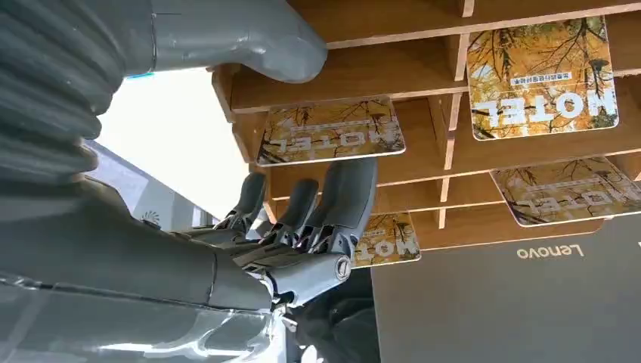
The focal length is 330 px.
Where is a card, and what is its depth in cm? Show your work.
Position in the image: (540, 64)
Endpoints: (469, 88), (612, 71)
Apparent span = √((612 - 469)² + (88 - 71)²) = 144 px
Real span ≈ 5.8 cm
Distance = focal length · real span / apparent span = 330 · 5.8 / 144 = 13.3 cm
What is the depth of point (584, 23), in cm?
13.1
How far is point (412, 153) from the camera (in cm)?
18.4
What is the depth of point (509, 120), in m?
0.131
